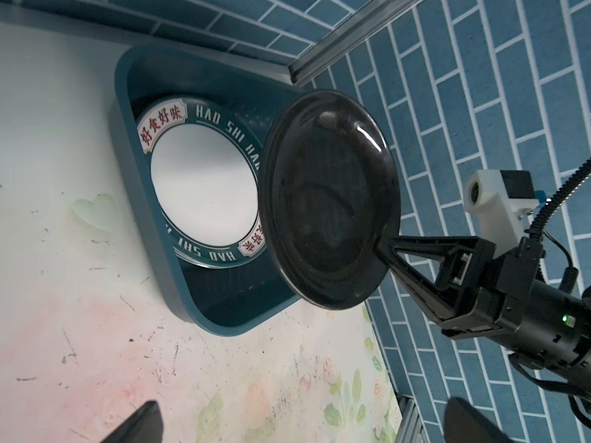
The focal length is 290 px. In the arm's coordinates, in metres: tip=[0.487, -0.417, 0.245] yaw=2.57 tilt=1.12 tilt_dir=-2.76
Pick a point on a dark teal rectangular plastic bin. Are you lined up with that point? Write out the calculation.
Dark teal rectangular plastic bin: pixel (228, 299)
Going straight down, the gripper lands at: (88, 376)
Error right in the image ≈ 0.119 m
Error up in the image ≈ 0.072 m
Image right, in the arm's axes = (cos(yaw), sin(yaw)) = (cos(2.57), sin(2.57)) = (-0.841, 0.541)
Image up, in the arm's axes = (-sin(yaw), cos(yaw)) = (-0.541, -0.841)
Move = error right × image right + error up × image up = 0.119 × (-0.841, 0.541) + 0.072 × (-0.541, -0.841) = (-0.139, 0.004) m
New position = tip + move = (0.487, -0.417) + (-0.139, 0.004) = (0.348, -0.413) m
Length of the move = √((-0.139)² + 0.004²) = 0.139 m
Lined up (within 0.02 m)? 0.139 ≥ 0.02, so no
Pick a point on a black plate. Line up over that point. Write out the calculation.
Black plate: pixel (328, 181)
Going straight down, the gripper lands at: (88, 376)
Error right in the image ≈ 0.069 m
Error up in the image ≈ 0.124 m
Image right, in the arm's axes = (cos(yaw), sin(yaw)) = (cos(2.57), sin(2.57)) = (-0.841, 0.541)
Image up, in the arm's axes = (-sin(yaw), cos(yaw)) = (-0.541, -0.841)
Move = error right × image right + error up × image up = 0.069 × (-0.841, 0.541) + 0.124 × (-0.541, -0.841) = (-0.125, -0.067) m
New position = tip + move = (0.487, -0.417) + (-0.125, -0.067) = (0.362, -0.484) m
Length of the move = √((-0.125)² + (-0.067)²) = 0.142 m
Lined up before moving (within 0.02 m)? 0.142 ≥ 0.02, so no
